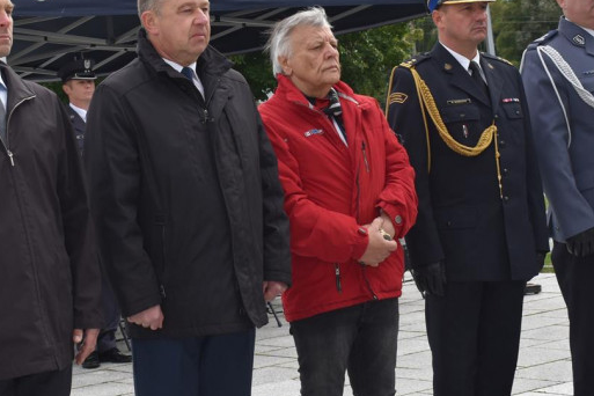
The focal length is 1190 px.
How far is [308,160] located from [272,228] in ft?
1.24

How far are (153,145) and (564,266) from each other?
218cm

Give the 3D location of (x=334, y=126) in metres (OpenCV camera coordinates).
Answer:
(0.14, -0.27, 4.54)

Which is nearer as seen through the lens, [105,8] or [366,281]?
[366,281]

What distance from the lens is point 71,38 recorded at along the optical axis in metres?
12.3

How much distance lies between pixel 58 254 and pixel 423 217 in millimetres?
1596

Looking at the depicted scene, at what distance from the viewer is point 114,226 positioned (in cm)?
392

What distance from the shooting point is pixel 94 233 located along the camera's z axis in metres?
3.90

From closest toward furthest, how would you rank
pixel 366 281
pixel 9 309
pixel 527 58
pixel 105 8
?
pixel 9 309
pixel 366 281
pixel 527 58
pixel 105 8

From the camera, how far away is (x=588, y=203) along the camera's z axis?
5.13 metres

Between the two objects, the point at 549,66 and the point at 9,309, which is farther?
the point at 549,66

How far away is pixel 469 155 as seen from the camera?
4.75 m

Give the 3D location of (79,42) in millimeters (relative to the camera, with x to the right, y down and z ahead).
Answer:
(-2303, -1647, 12557)

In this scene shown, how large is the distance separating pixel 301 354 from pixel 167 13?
137 centimetres

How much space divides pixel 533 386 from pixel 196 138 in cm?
367

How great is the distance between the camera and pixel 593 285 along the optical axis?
5178 millimetres

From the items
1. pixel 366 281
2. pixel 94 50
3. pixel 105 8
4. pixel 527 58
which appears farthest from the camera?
pixel 94 50

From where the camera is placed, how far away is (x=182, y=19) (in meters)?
4.07

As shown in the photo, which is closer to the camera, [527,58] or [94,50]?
[527,58]

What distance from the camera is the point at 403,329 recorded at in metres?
9.56

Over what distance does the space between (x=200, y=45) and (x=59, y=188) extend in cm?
71

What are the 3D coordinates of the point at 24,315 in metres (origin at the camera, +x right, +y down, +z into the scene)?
(-0.82, 0.35, 3.56)

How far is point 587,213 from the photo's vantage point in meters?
5.01
